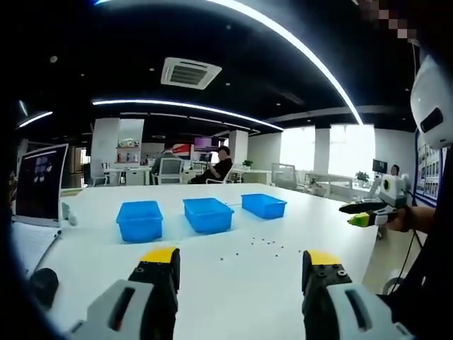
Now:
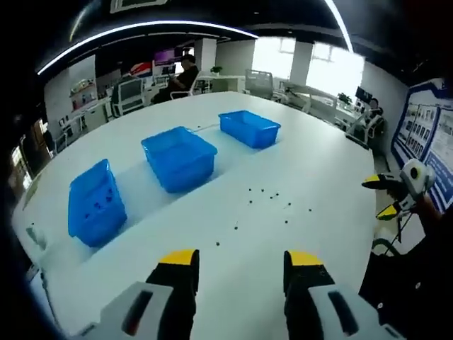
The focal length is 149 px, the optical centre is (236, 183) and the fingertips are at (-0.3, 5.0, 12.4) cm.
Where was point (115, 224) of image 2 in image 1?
[151, 235]
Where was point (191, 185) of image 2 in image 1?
[213, 230]
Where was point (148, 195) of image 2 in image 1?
[181, 230]
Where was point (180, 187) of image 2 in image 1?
[205, 229]
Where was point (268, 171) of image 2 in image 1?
[271, 231]
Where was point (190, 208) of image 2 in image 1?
[209, 241]
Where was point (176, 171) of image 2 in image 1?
[204, 217]
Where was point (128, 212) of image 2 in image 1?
[163, 234]
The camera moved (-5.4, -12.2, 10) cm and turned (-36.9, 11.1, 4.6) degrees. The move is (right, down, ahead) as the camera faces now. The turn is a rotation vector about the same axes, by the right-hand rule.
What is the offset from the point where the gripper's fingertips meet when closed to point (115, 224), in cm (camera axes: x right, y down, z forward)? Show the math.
In image 1: (151, 235)
Lens distortion: large, but it has little effect on this depth
Corrected for the turn = (151, 235) rotated by (36.9, -11.1, -4.6) degrees = (111, 145)
Shift in y = 145 - 224 = -79 px
Pixels from centre = 145 - 183 = -38 px
Depth = (focal length * move down - pixels from centre * move ahead) / shift = (149 * (-12.2) - (-38) * 10) / (-79) = (-1817.8 - (-380)) / (-79) = -1437.8 / (-79) = 18.2 cm
Right of the camera ≈ -20.7 cm
Down from the camera ≈ 7.1 cm
Offset = (right, down, depth) - fingertips = (-20.7, 7.1, 18.2) - (-0.3, 5.0, 12.4) = (-20.4, 2.1, 5.8) cm
Between the fingers? no
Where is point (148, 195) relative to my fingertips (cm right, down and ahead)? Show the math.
In image 1: (181, 230)
Lens distortion: too large to triangulate
Depth by eye ≈ 25.3 cm
Right of the camera ≈ -17.1 cm
Down from the camera ≈ 2.3 cm
Offset = (right, down, depth) - fingertips = (-17.1, 2.3, 25.3) - (-0.3, 5.0, 12.4) = (-16.8, -2.7, 12.9) cm
Between the fingers? no
